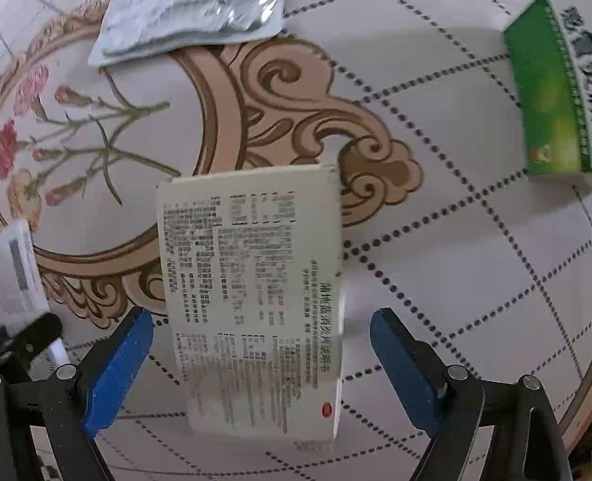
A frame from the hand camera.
Input: I'm wondering how far point (89, 325) is from the silver blister pack near (192, 25). It may not be in the frame, in which case answer "skip".
Output: Just about 184 mm.
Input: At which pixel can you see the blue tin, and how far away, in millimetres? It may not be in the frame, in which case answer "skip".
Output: skip
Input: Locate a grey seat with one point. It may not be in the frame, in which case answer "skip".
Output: skip
